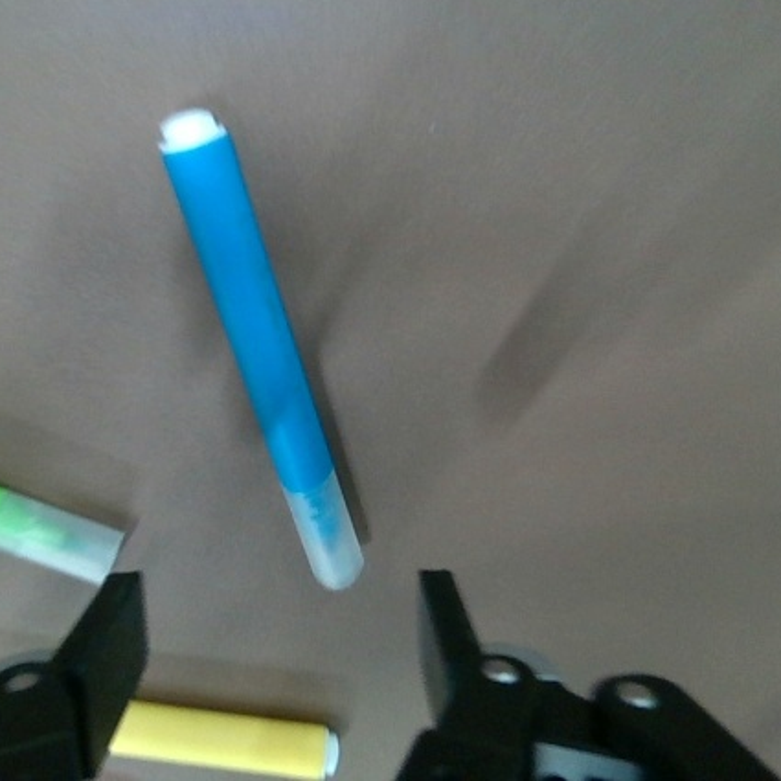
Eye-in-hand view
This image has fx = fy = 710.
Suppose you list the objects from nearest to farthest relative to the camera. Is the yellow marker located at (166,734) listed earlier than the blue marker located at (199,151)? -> no
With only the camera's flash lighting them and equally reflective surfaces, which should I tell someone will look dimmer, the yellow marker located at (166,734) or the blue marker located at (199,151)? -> the yellow marker
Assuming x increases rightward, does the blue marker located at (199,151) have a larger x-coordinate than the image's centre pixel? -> no
